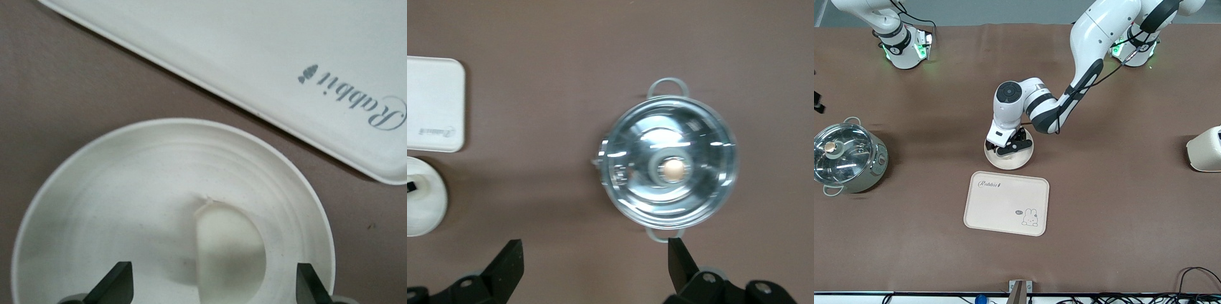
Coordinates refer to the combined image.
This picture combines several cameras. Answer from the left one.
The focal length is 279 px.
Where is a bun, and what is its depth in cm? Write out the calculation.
Pixel: (230, 254)
Endpoints: (196, 255), (265, 253)
Span in the image = √((265 - 196)² + (255 - 253)²) = 69 px
True span ≈ 4.5 cm
Distance = focal length × true span / span in the image = 279 × 4.5 / 69 = 18.2 cm
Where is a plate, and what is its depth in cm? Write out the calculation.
Pixel: (108, 207)
Endpoints: (19, 230), (330, 230)
Span in the image = 330 - 19 = 311 px
True span ≈ 19.0 cm
Distance = focal length × true span / span in the image = 279 × 19.0 / 311 = 17.0 cm
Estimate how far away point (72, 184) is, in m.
0.17
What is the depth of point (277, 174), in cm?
17.9
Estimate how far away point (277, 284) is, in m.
0.19
